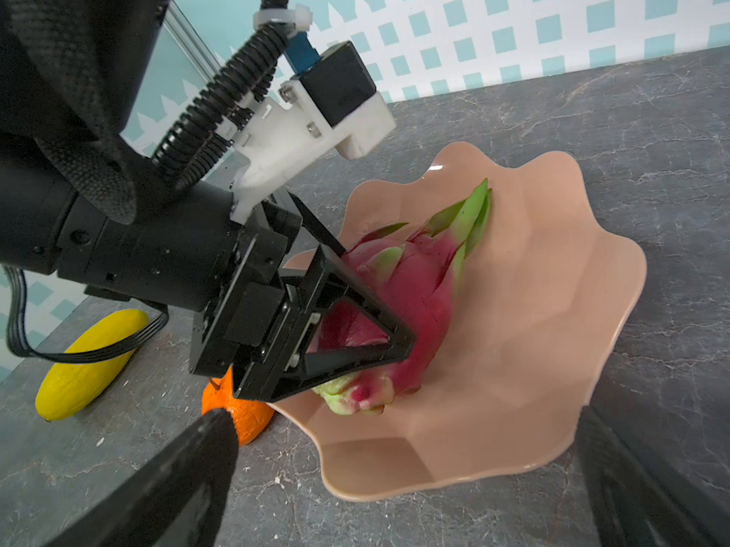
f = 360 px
In this photo, which way should my eyes move to go from the larger orange at (252, 414) to the dragon fruit at (409, 270), left or right?
Answer:
right
If this photo were turned upside down, which would then appear higher in it: the dragon fruit at (409, 270) or the larger orange at (252, 414)?
Answer:
the larger orange
If the dragon fruit at (409, 270) and the larger orange at (252, 414) got mixed up and traded places, where would the larger orange at (252, 414) sit relative to the dragon fruit at (409, 270) afterward, right or left?
Answer:
right
If the picture were flipped upside down, would the dragon fruit at (409, 270) be above the larger orange at (252, 414)?
Answer:
no
